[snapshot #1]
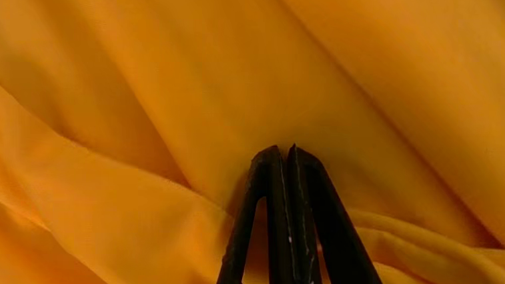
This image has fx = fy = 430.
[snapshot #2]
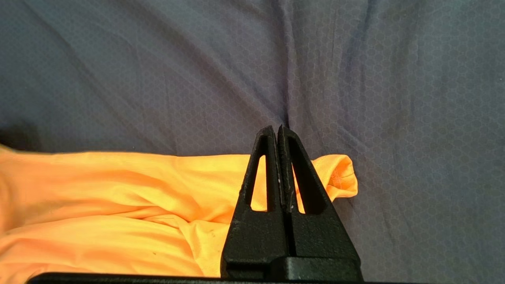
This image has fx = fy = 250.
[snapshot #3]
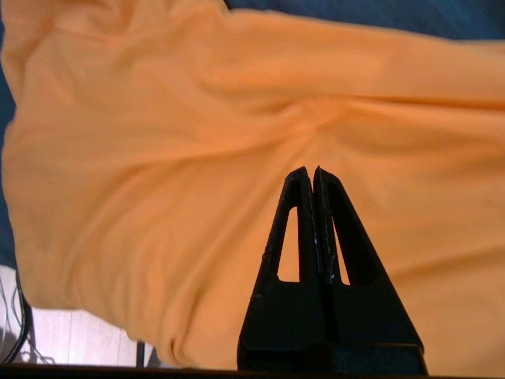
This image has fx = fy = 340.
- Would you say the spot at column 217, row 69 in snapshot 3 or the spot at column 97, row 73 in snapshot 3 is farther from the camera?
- the spot at column 97, row 73 in snapshot 3
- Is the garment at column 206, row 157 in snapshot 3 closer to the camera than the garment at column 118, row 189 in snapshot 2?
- yes
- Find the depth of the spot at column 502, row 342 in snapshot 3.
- 7 inches
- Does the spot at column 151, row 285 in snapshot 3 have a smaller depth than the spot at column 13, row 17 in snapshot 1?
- no
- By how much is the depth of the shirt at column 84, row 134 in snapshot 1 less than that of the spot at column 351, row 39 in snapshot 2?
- 5 inches
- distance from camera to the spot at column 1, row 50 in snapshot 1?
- 5 inches
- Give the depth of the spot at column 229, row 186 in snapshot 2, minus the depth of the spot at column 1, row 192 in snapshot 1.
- 5 inches
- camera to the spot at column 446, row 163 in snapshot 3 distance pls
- 7 inches
